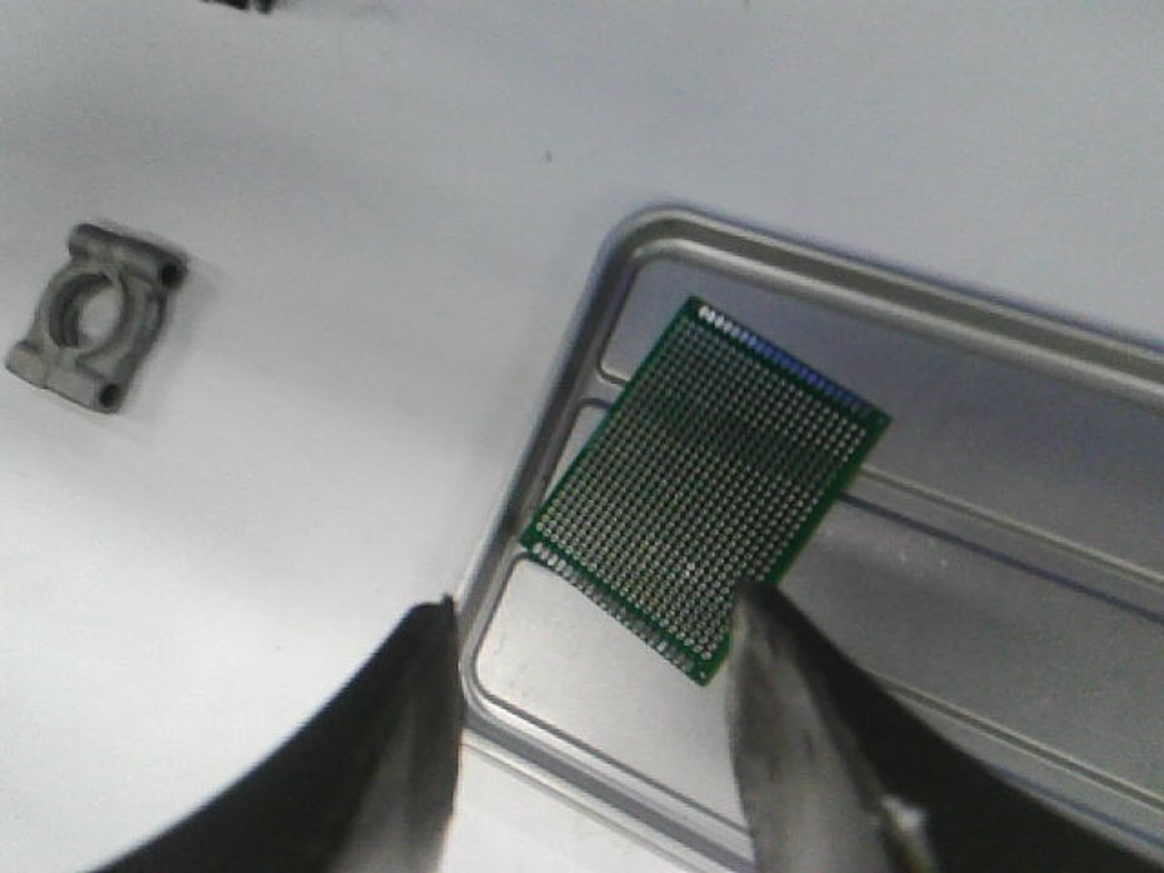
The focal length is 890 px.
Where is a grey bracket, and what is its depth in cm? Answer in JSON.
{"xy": [91, 371], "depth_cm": 27.1}
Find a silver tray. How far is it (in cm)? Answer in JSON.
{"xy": [984, 568], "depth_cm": 20.9}
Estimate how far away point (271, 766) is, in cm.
7.7
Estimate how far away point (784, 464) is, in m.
0.223
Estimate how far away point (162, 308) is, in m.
0.280
